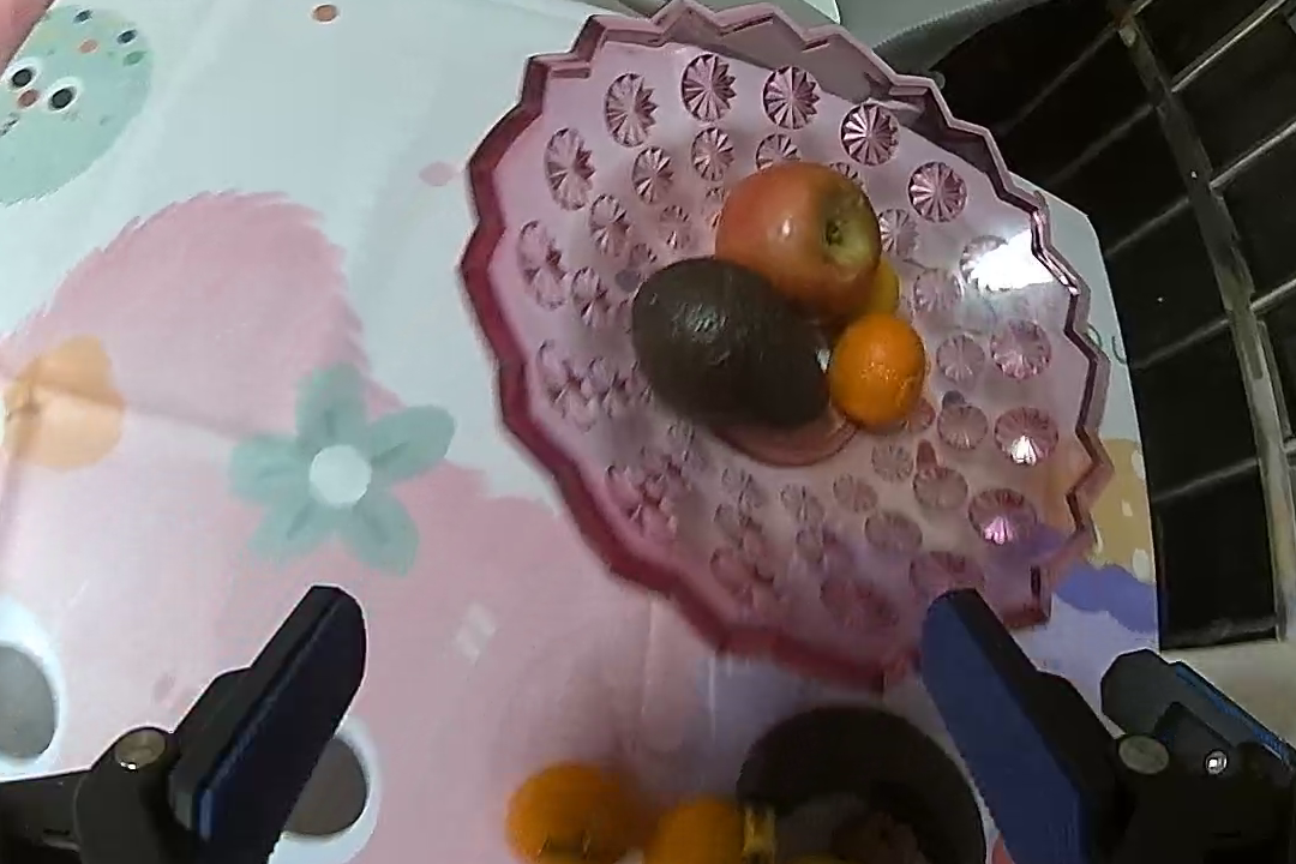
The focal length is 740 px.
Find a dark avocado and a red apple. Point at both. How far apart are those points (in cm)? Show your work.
Dark avocado: pixel (721, 348), depth ≈ 23.9 cm
Red apple: pixel (795, 223), depth ≈ 26.2 cm
Gap in the image plane ≈ 5.7 cm
Depth gap = 26.2 − 23.9 = 2.3 cm
Distance = √(gap in the image plane² + depth gap²) = √(5.7² + 2.3²) = 6.1 cm
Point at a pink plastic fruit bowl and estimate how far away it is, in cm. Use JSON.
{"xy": [601, 180], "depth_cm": 27.1}
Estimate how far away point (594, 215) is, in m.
0.267
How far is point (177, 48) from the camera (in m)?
0.265
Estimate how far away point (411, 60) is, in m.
0.303
